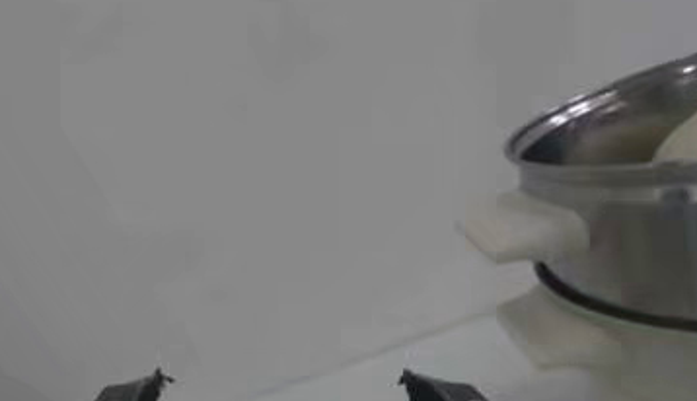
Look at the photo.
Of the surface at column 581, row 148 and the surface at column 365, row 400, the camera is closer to the surface at column 581, row 148.
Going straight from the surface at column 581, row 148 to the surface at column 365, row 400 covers 31 cm.
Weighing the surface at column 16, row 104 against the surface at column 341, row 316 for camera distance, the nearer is the surface at column 16, row 104.
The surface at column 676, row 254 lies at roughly 28 cm from the camera.
